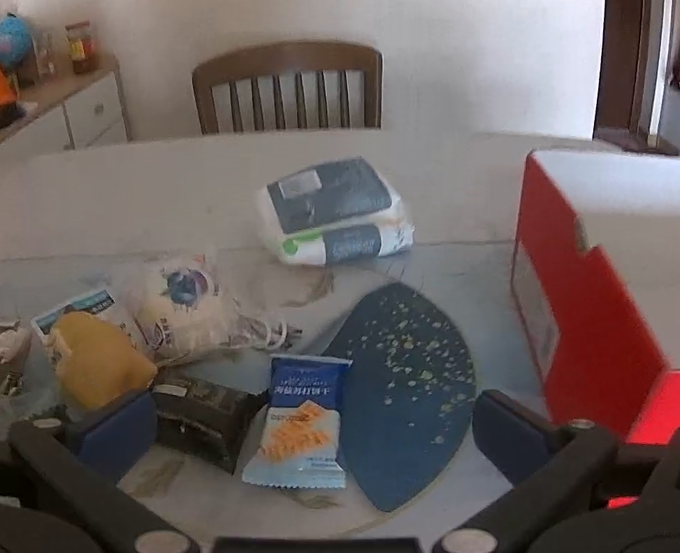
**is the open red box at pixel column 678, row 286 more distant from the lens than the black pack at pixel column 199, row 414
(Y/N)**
Y

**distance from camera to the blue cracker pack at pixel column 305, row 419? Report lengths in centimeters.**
approx. 27.0cm

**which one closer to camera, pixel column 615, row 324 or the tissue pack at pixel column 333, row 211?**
pixel column 615, row 324

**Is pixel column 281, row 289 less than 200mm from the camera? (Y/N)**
N

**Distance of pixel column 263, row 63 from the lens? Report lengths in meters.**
approx. 1.157m

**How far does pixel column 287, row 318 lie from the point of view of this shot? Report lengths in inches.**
approx. 14.5in

